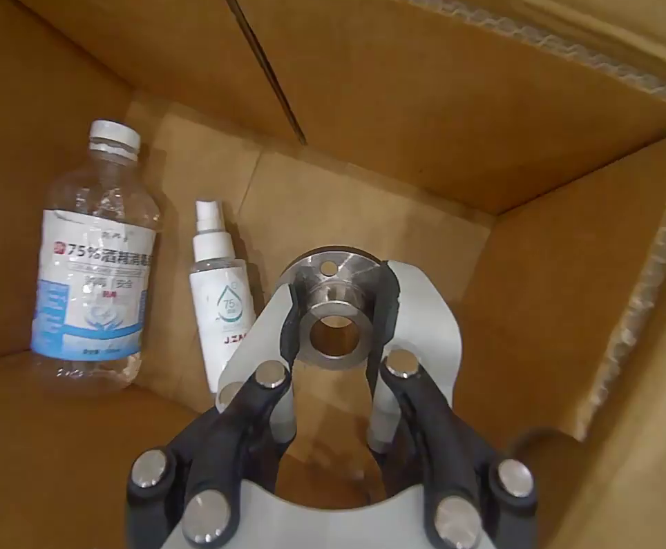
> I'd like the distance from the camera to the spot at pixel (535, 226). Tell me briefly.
Close to 154 millimeters.
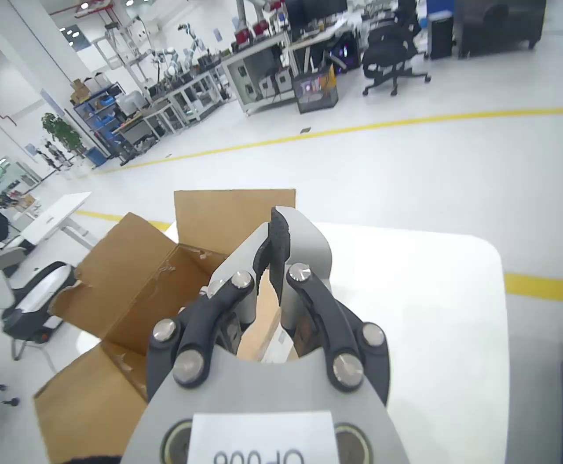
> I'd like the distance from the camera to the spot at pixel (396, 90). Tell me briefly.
Close to 2196 millimeters.
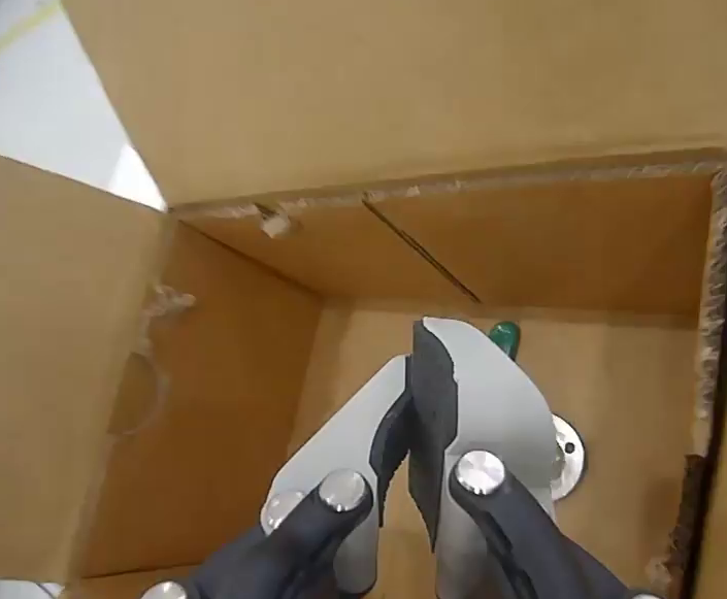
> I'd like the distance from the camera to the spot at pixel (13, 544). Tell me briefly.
Close to 292 millimeters.
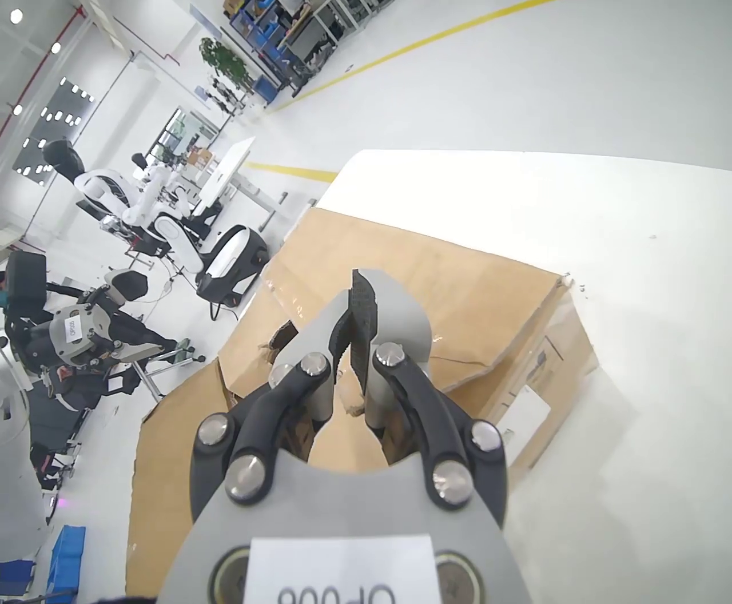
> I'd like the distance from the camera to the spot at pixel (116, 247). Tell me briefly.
Close to 5708 millimeters.
